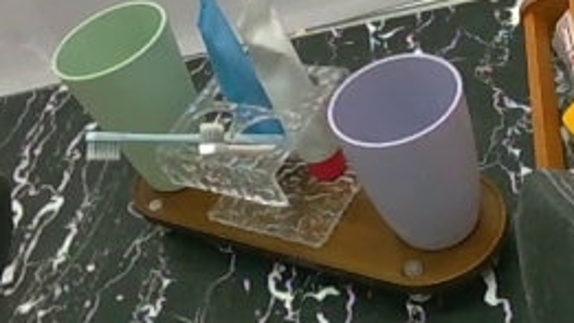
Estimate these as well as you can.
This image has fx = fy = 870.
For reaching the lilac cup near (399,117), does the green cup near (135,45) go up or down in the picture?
Down.
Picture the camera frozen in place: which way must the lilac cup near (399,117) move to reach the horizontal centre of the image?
Left.
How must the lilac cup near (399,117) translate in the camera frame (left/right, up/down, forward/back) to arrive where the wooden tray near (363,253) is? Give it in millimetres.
Left by 20 millimetres, then down by 87 millimetres, then forward by 24 millimetres.
